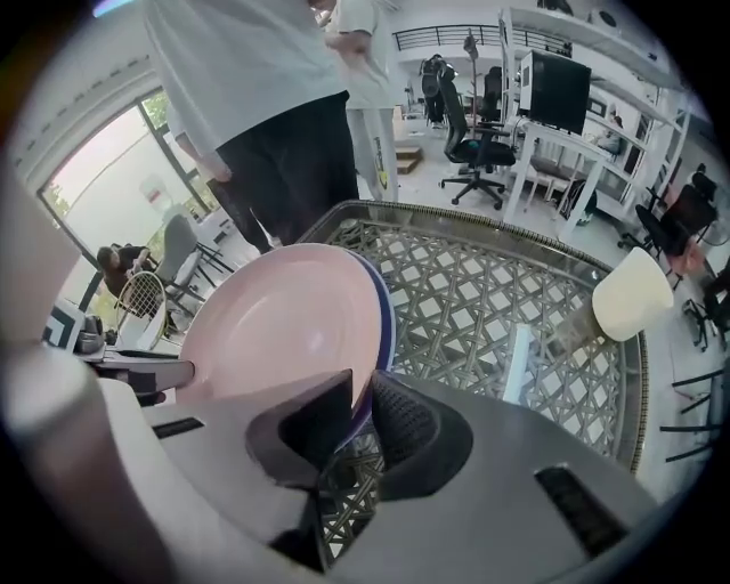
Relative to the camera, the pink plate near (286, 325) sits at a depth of 0.183 meters.
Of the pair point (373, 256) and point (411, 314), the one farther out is point (373, 256).
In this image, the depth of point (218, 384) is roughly 0.152 meters.
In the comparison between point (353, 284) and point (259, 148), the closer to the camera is point (353, 284).
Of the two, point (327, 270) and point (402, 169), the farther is point (402, 169).
